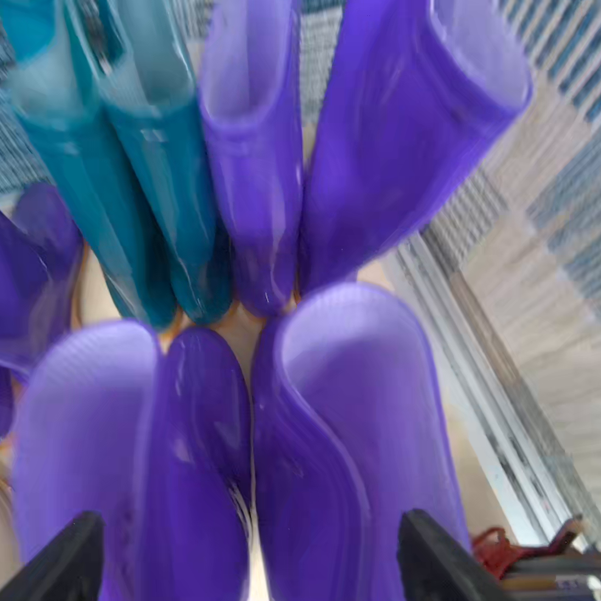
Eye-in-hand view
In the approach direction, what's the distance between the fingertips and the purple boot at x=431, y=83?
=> About 0.152 m, forward only.
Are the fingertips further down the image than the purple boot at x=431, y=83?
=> Yes.
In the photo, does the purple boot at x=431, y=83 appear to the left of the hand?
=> no
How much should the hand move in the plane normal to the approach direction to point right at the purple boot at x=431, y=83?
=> It's 0.087 m right and 0.106 m up.
